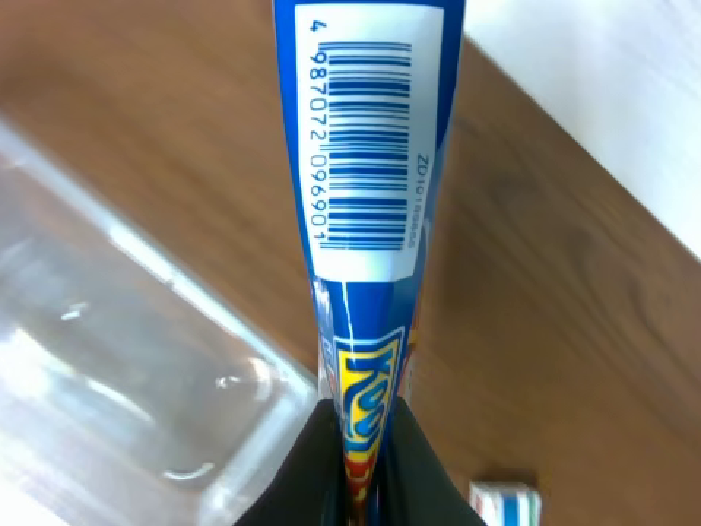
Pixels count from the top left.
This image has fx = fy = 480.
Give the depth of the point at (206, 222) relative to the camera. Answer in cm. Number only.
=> 35.8
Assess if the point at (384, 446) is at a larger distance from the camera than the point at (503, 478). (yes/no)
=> no
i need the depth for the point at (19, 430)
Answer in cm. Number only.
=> 31.7
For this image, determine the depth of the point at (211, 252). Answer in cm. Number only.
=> 35.6
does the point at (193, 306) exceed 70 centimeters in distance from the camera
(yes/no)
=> no
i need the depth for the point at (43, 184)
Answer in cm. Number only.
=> 33.4
